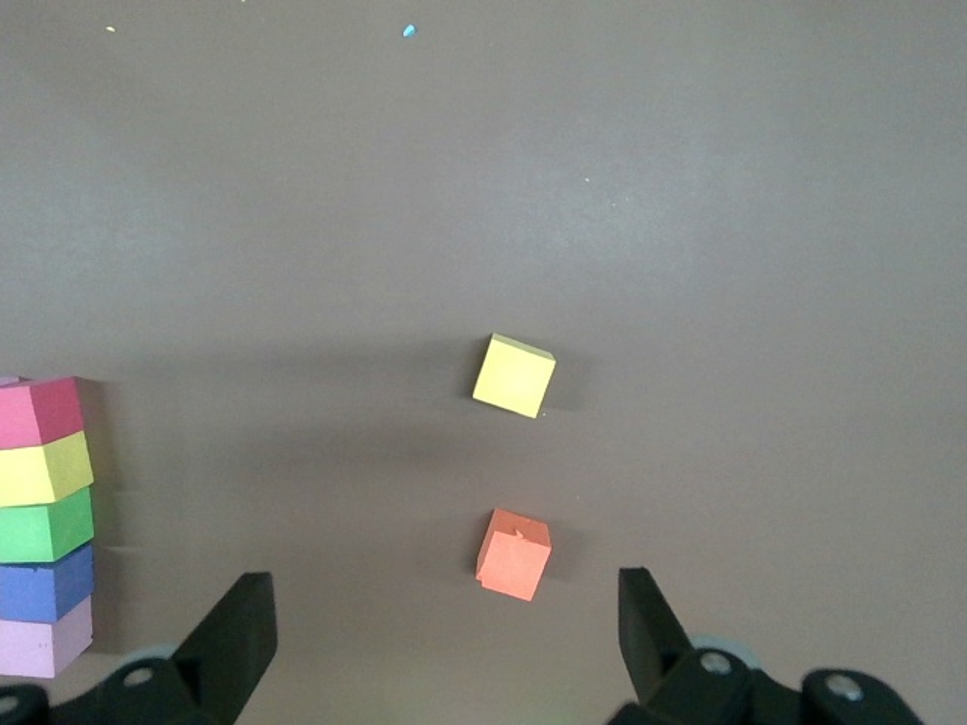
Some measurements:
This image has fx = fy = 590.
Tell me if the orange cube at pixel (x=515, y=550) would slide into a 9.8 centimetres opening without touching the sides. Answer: Yes
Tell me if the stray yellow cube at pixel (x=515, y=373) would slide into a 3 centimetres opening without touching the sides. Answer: No
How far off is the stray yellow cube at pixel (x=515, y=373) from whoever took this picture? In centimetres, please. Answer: Around 54.4 centimetres
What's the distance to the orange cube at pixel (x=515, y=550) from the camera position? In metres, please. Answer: Around 0.572 metres
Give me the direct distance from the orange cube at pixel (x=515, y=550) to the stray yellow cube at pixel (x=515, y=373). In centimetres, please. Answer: Around 17.6 centimetres
